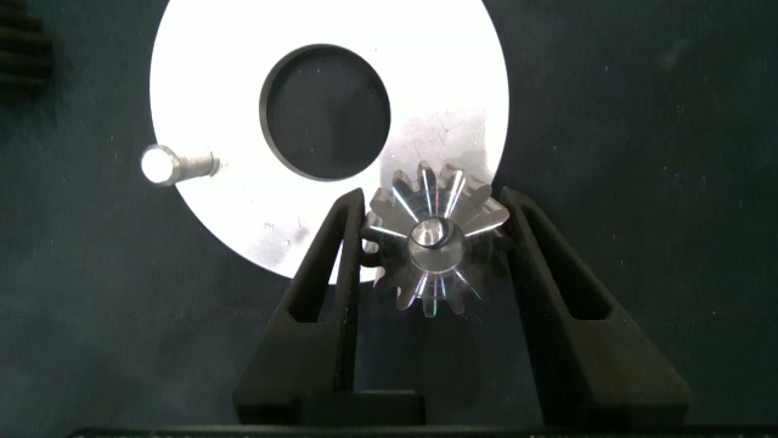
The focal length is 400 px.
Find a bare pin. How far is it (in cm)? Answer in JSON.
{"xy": [161, 163], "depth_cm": 12.8}
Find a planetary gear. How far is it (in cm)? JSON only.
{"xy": [432, 243], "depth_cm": 10.2}
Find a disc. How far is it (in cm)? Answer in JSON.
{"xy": [219, 73], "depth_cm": 14.6}
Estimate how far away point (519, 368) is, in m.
0.17
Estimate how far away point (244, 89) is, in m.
0.15
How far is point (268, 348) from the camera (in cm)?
7.2
